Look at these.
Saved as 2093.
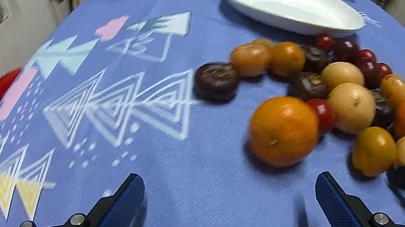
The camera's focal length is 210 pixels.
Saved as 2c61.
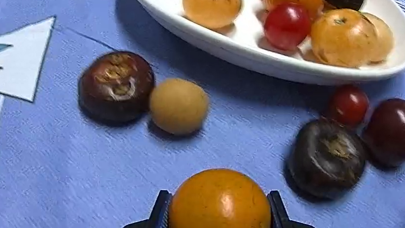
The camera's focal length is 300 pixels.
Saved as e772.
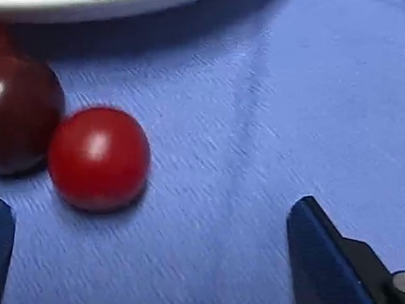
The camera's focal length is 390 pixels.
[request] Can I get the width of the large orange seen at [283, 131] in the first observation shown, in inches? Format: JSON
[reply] {"result_in": 1.8}
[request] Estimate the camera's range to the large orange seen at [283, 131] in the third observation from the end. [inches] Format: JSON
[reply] {"result_in": 4.9}
